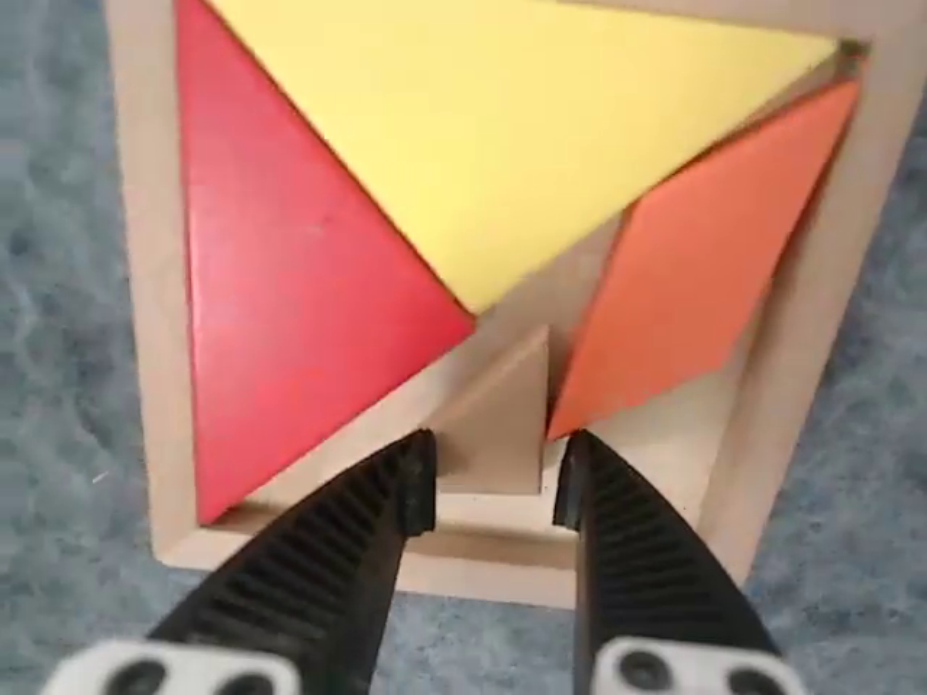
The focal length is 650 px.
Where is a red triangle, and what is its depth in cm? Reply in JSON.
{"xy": [291, 291], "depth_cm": 11.1}
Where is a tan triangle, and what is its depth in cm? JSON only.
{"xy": [501, 413], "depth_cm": 12.3}
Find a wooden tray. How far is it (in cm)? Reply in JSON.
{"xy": [161, 291], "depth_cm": 11.2}
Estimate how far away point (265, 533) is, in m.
0.10
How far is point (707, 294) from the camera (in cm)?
11.2
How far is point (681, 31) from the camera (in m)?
0.10
